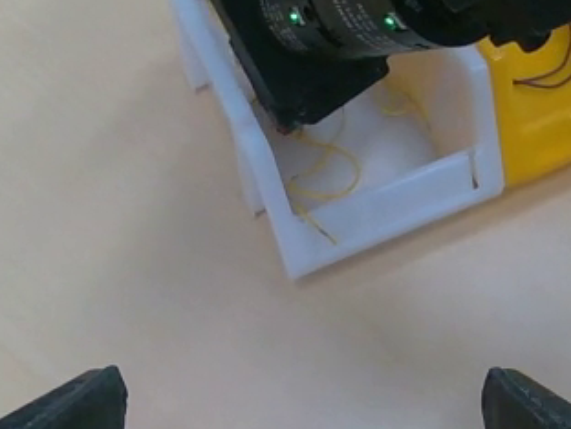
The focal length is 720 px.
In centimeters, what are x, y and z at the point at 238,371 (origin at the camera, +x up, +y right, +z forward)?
(-7.7, -2.3, 35.0)

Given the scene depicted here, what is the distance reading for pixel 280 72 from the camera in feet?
1.029

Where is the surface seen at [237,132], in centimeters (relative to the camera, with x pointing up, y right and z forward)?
(3.5, -2.1, 32.6)

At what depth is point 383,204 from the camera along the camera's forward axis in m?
0.347

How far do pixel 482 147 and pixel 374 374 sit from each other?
0.123 meters

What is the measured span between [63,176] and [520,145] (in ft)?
0.803

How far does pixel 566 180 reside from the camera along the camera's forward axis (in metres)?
0.396

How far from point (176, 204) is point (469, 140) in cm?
15.8

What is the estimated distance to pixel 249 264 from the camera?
378 millimetres

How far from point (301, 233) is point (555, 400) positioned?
225mm

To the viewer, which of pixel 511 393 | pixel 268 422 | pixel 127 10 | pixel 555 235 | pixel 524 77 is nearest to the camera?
pixel 511 393

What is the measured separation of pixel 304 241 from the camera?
0.337 metres

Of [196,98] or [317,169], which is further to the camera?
[196,98]

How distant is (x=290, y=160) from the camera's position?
0.406 meters

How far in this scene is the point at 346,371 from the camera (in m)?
0.348

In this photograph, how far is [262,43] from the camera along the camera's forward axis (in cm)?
30.9

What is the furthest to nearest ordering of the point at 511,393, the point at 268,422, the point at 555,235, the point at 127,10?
the point at 127,10, the point at 555,235, the point at 268,422, the point at 511,393

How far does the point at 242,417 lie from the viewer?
0.339 m

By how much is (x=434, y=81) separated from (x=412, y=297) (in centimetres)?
11.2

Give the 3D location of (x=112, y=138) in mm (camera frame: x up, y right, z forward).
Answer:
(42, -97, 418)

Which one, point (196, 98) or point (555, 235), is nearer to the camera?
point (555, 235)

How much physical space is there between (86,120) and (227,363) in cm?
16.9

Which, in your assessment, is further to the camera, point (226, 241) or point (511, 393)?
point (226, 241)
